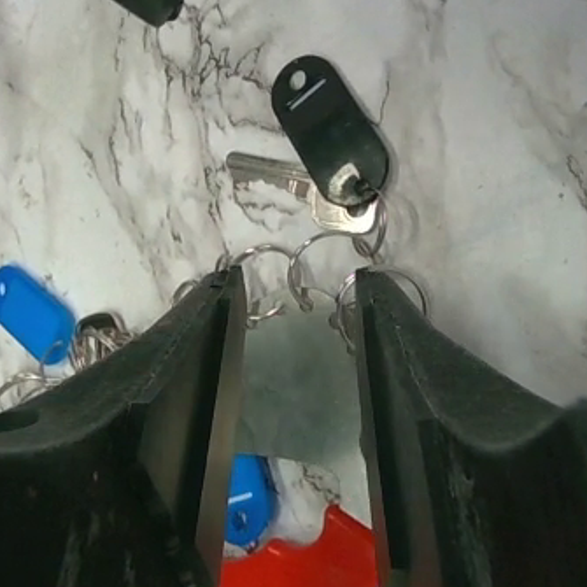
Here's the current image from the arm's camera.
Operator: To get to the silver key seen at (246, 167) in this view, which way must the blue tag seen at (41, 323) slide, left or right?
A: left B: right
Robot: B
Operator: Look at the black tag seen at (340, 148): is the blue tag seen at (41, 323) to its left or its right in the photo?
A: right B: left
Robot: B
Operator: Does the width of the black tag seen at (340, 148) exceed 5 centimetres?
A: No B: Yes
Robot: A
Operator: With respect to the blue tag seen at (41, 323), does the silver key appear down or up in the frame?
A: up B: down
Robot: A
